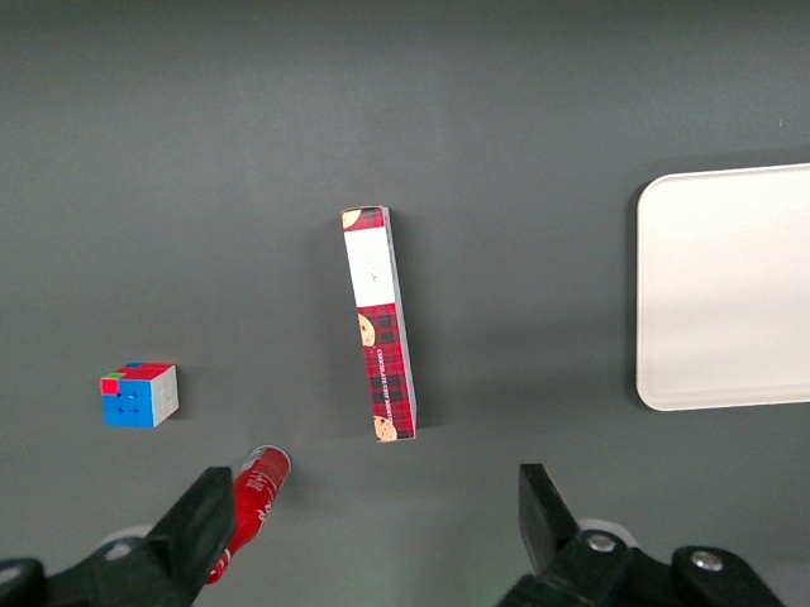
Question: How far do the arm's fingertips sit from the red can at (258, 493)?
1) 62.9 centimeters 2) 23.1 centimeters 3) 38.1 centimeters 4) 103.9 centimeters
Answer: 3

